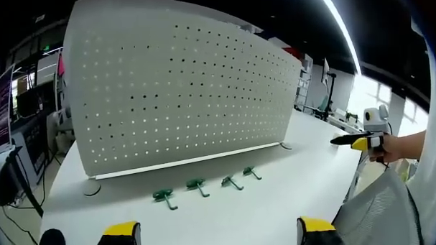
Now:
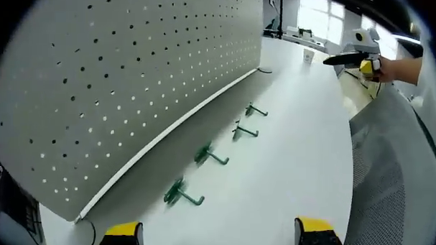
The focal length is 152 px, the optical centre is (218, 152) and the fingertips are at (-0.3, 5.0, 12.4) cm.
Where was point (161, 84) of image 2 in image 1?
[188, 128]
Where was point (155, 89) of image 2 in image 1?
[183, 130]
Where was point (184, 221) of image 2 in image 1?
[157, 213]
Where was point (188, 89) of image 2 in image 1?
[207, 140]
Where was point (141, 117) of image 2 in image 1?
[168, 143]
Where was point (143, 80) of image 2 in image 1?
[177, 120]
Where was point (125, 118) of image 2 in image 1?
[157, 138]
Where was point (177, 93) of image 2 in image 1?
[198, 139]
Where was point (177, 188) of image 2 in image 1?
[165, 194]
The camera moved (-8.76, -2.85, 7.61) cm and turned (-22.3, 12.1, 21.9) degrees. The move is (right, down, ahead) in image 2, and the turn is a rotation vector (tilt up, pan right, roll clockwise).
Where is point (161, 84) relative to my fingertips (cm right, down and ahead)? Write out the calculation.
Same point in image 1: (188, 128)
Lens distortion: too large to triangulate
Estimated depth ≈ 21.8 cm
Right of the camera ≈ -9.2 cm
Down from the camera ≈ -11.0 cm
Offset = (right, down, depth) − fingertips = (-9.2, -11.0, 21.8) − (-0.3, 5.0, 12.4) = (-8.9, -16.0, 9.4) cm
Would the fingertips close on that exact spot? no
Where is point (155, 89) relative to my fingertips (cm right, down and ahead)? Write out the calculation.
Same point in image 1: (183, 130)
Lens distortion: too large to triangulate
Estimated depth ≈ 21.4 cm
Right of the camera ≈ -10.0 cm
Down from the camera ≈ -10.0 cm
Offset = (right, down, depth) − fingertips = (-10.0, -10.0, 21.4) − (-0.3, 5.0, 12.4) = (-9.7, -15.0, 9.0) cm
Would the fingertips close on that exact spot? no
